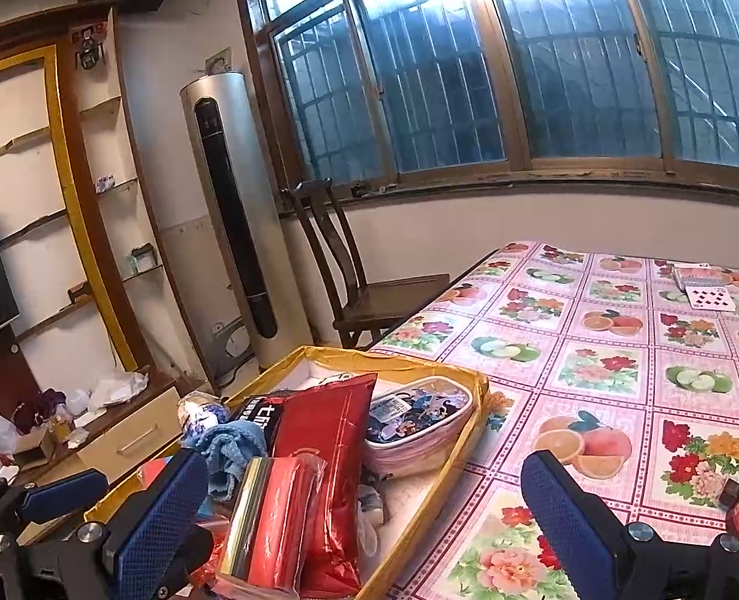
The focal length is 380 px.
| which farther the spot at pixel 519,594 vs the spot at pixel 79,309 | The spot at pixel 79,309 |
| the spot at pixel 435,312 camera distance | 547 mm |
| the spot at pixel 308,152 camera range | 2195 mm |
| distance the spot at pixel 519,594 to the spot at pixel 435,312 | 415 mm |
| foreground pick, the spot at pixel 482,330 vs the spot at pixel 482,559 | The spot at pixel 482,559 |
